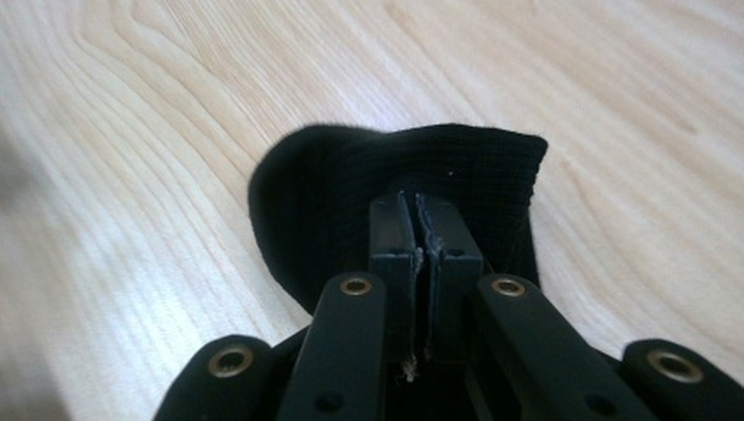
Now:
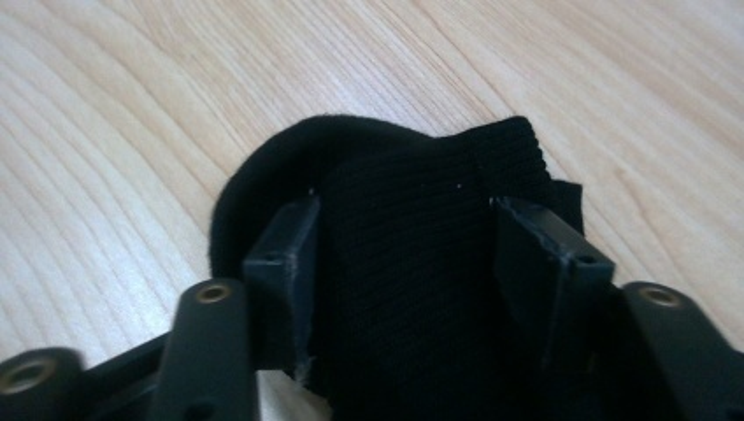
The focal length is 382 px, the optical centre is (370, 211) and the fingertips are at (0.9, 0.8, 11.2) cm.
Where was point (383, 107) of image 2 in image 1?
[378, 115]
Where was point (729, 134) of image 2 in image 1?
[659, 134]
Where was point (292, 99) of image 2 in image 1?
[308, 108]
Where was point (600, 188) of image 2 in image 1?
[549, 177]
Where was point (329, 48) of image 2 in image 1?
[338, 69]
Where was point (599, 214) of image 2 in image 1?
[546, 196]
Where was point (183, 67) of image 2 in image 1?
[227, 85]
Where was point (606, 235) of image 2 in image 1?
[550, 212]
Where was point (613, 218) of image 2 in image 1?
[557, 199]
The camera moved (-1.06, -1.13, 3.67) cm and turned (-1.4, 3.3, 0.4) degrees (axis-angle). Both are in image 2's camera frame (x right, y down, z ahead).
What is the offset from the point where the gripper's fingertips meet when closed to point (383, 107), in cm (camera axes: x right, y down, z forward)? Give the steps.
In image 1: (378, 115)
Lens distortion: small
Without the rotation = (378, 115) rotated by (1.4, -3.3, -0.4) degrees = (355, 105)
Parallax in x = 355 − 383 = -28 px
Pixels from centre = 355 − 370 = -15 px
Depth = (focal length × move right − pixels from centre × move ahead) ÷ parallax = (382 × (-1.06) − (-15) × 3.67) ÷ (-28) = (-404.92 − (-55.05)) ÷ (-28) = -349.87 ÷ (-28) = 12.5 cm
Right of the camera = (x − centre x) × depth ÷ focal length = (383 − 370) × 12.5 ÷ 382 = 0.4 cm
Down from the camera = (y − centre y) × depth ÷ focal length = (107 − 211) × 12.5 ÷ 382 = -3.4 cm
From the fingertips = (right, down, depth) − fingertips = (0.4, -3.4, 12.5) − (0.9, 0.8, 11.2) = (-0.5, -4.2, 1.3) cm
Between the fingers? no
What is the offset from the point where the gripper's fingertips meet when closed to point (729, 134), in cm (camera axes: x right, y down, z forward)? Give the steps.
In image 1: (659, 134)
Lens distortion: small
Without the rotation = (659, 134) rotated by (1.4, -3.3, -0.4) degrees = (627, 126)
Parallax in x = 627 − 729 = -102 px
Pixels from centre = 627 − 370 = 257 px
Depth = (focal length × move right − pixels from centre × move ahead) ÷ parallax = (382 × (-1.06) − 257 × 3.67) ÷ (-102) = (-404.92 − 943.19) ÷ (-102) = -1348.11 ÷ (-102) = 13.2 cm
Right of the camera = (x − centre x) × depth ÷ focal length = (729 − 370) × 13.2 ÷ 382 = 12.4 cm
Down from the camera = (y − centre y) × depth ÷ focal length = (134 − 211) × 13.2 ÷ 382 = -2.7 cm
From the fingertips = (right, down, depth) − fingertips = (12.4, -2.7, 13.2) − (0.9, 0.8, 11.2) = (11.5, -3.5, 2.0) cm
Between the fingers? no
